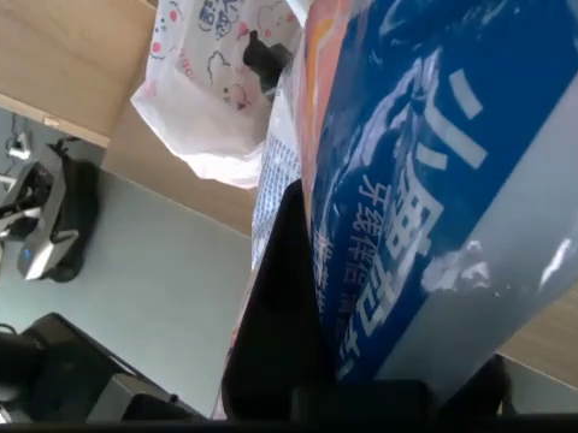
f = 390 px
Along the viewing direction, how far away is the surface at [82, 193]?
The surface at [82, 193] sits 204.2 cm from the camera.
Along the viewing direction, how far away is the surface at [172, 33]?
The surface at [172, 33] sits 47.0 cm from the camera.
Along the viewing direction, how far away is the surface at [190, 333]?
The surface at [190, 333] sits 160.8 cm from the camera.
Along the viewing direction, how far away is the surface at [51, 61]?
The surface at [51, 61] sits 69.2 cm from the camera.
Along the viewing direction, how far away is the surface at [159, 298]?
The surface at [159, 298] sits 174.4 cm from the camera.
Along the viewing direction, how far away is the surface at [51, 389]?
The surface at [51, 389] sits 54.1 cm from the camera.
